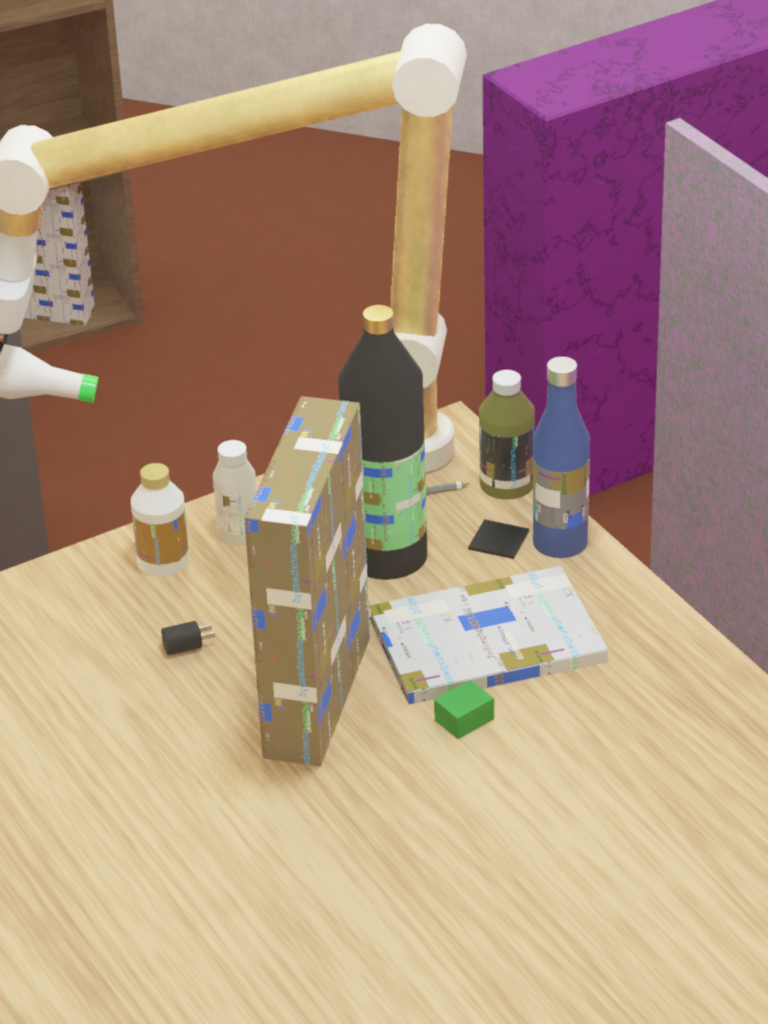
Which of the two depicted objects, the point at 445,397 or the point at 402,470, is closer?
the point at 402,470

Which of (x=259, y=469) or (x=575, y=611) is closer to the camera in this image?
(x=575, y=611)

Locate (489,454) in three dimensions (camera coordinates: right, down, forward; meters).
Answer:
(0.116, -0.063, 3.031)

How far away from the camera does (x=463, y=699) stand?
2749 millimetres

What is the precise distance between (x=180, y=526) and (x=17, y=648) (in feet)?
0.72

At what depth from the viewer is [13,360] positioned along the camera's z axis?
312.0 centimetres

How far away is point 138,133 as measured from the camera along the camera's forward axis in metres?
2.91

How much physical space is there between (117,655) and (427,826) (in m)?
0.42

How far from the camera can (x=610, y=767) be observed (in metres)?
2.70

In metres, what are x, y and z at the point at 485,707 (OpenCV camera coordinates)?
(0.101, 0.195, 2.748)

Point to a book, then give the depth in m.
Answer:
(487, 634), 2.847 m

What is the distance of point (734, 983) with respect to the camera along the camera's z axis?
8.106 ft

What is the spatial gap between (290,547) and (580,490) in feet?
1.56

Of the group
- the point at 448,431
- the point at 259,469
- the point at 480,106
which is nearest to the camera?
the point at 448,431

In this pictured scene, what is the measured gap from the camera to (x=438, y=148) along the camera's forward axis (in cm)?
287.1

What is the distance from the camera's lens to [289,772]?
8.898 feet

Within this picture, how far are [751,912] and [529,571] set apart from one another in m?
0.55

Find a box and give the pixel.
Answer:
[308,579]

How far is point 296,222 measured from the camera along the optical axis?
526.3 cm
